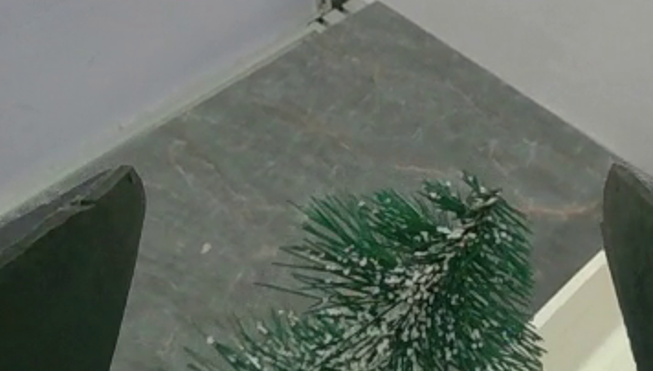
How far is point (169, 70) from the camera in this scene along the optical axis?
830 millimetres

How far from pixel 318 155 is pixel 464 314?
21.42 inches

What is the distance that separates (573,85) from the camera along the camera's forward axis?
2.305 ft

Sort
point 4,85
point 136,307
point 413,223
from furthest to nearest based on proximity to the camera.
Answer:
point 4,85
point 136,307
point 413,223

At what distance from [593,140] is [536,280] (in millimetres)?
164

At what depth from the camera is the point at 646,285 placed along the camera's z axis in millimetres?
127

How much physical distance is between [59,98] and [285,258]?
0.921 ft

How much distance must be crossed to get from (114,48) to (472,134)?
0.353 m

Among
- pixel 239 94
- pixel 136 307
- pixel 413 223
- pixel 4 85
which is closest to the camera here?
pixel 413 223

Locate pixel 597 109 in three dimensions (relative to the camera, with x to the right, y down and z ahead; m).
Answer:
(0.244, -0.069, 0.697)

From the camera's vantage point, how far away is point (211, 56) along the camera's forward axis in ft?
2.813

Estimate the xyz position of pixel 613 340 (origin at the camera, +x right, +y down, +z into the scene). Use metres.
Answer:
(0.211, 0.113, 0.584)

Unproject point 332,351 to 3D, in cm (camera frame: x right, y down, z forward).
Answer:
(0.2, 3.9, 19.6)

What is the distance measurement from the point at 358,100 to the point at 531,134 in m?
0.168

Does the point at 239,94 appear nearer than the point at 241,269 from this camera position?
No

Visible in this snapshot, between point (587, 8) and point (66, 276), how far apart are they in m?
0.599

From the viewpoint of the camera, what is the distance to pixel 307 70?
2.624 feet

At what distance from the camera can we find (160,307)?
2.099ft

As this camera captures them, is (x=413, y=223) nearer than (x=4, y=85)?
Yes

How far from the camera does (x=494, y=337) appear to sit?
19.2cm

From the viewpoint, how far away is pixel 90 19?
0.732 metres

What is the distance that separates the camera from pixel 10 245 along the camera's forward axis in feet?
0.350

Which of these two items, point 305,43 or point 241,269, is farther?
point 305,43
